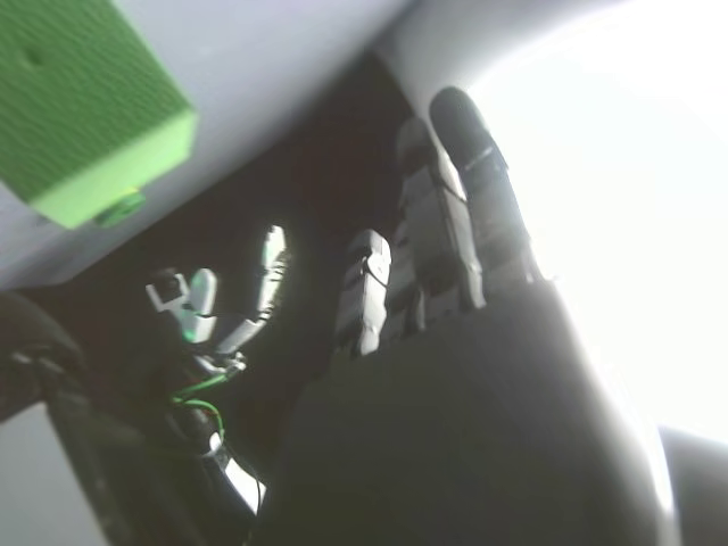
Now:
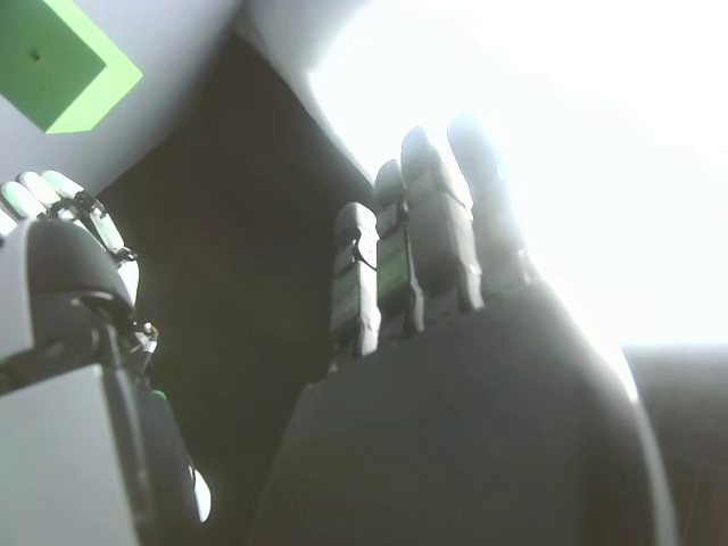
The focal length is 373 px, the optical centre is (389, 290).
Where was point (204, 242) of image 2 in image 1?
[298, 245]
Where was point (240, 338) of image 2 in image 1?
[313, 342]
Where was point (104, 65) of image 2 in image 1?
moved
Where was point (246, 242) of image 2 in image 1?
[337, 252]
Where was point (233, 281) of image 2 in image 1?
[317, 287]
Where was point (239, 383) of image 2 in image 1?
[302, 386]
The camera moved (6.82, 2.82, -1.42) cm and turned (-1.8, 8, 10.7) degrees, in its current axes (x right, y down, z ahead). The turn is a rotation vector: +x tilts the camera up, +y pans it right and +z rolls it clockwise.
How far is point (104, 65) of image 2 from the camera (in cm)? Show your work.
In image 1: it moved, so can't triangulate
Depth ≈ 21.3 cm
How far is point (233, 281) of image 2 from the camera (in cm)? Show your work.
In image 1: (317, 287)
Lens distortion: small
Corrected for the turn = (317, 287) rotated by (1.8, -8, -10.7) degrees = (261, 294)
Shift in x = 261 - 233 = 28 px
Pixels from centre = 261 - 389 = -128 px
Depth = (focal length * move right - pixels from centre * move ahead) / shift = (373 * 6.82 - (-128) * (-1.42)) / 28 = (2543.86 - 181.76) / 28 = 2362.1 / 28 = 84.4 cm
